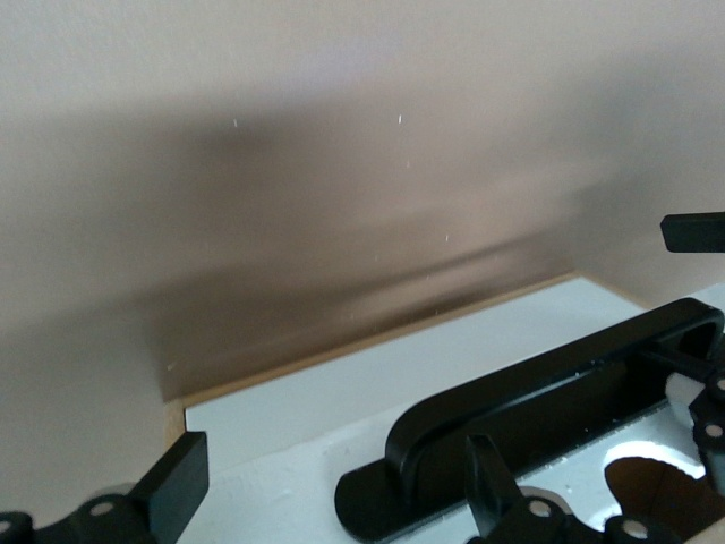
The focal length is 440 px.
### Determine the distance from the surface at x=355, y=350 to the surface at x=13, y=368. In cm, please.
20.0

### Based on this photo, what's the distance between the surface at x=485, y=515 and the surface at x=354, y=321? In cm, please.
20.4

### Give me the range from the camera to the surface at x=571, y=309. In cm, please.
34.3

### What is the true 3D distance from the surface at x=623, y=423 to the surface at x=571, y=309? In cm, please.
11.6

